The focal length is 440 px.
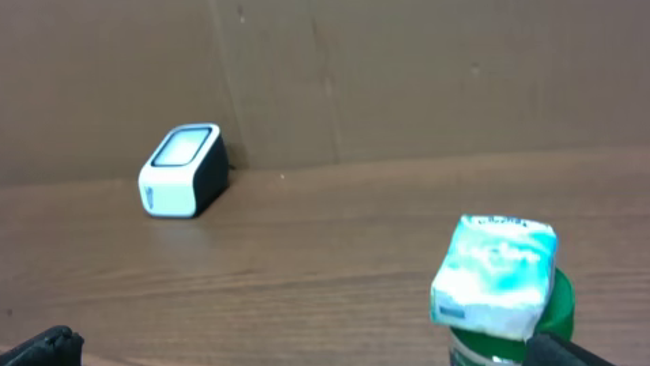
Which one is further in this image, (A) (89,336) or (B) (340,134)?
(B) (340,134)

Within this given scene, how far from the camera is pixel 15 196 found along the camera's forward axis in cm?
77.7

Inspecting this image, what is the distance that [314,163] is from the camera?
666 mm

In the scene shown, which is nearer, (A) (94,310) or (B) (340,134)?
(A) (94,310)

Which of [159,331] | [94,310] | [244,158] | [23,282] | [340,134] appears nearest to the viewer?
[159,331]

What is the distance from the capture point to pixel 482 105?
22.27 inches

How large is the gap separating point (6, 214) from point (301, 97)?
20.86 inches

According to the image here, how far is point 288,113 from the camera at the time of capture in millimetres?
640

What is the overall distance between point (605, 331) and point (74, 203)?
71.9 centimetres

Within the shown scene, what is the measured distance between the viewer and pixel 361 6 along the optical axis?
1.796 ft

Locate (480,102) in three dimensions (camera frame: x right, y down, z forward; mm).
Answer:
(197, -101, 564)

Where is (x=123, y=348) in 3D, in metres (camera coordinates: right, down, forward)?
(-0.173, 0.142, 0.370)

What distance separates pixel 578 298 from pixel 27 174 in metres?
0.94

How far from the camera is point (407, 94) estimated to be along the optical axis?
583 mm

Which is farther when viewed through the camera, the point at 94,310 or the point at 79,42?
the point at 79,42

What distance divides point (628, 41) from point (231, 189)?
518 mm

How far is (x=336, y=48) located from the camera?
57.9 centimetres

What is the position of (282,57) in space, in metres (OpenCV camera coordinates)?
(-0.059, -0.171, 0.604)

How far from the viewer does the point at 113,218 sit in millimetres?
619

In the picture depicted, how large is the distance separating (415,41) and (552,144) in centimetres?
21.8

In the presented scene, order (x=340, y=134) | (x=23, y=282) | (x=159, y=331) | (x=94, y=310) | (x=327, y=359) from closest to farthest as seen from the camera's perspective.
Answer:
(x=327, y=359), (x=159, y=331), (x=94, y=310), (x=23, y=282), (x=340, y=134)

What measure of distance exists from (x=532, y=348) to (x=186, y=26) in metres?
0.63

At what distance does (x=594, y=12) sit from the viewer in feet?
1.61
